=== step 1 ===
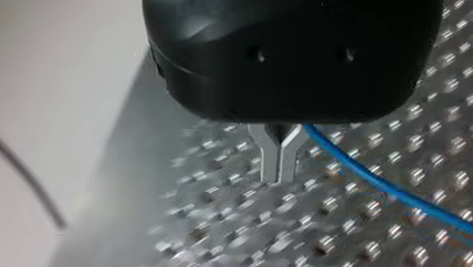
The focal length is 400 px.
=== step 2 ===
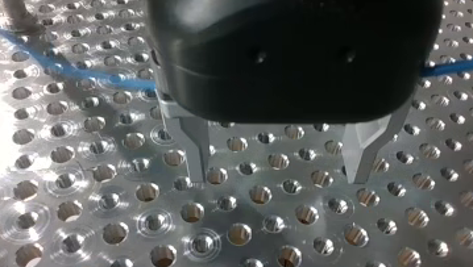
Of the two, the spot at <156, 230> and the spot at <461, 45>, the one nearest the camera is the spot at <156, 230>.
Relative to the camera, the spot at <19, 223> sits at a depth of 14.6 centimetres.
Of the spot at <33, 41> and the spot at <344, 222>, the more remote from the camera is the spot at <33, 41>.
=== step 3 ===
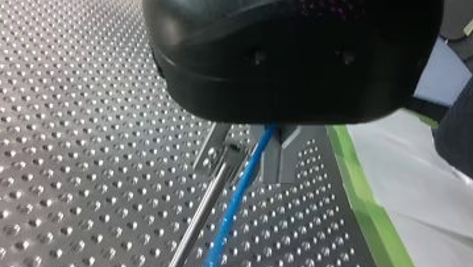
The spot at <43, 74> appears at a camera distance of 41.6 centimetres.
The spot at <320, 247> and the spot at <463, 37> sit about 109.9 centimetres from each other.
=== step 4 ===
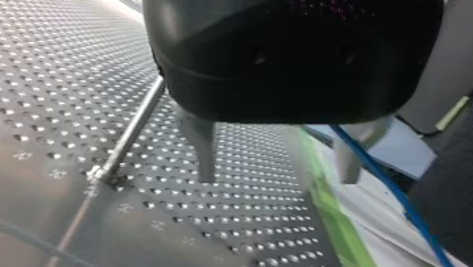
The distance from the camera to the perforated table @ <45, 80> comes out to 31.5 centimetres.
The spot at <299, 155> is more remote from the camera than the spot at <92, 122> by 30.2 centimetres.
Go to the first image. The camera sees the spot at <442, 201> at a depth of 18.6 centimetres.
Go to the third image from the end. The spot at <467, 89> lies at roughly 21.8 centimetres from the camera.
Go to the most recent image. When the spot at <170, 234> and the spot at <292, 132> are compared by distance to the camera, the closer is the spot at <170, 234>.
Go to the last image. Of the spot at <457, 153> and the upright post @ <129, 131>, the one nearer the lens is the upright post @ <129, 131>.
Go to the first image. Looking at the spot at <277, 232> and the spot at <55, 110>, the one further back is the spot at <55, 110>.
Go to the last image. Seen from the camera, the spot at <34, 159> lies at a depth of 21.7 centimetres.
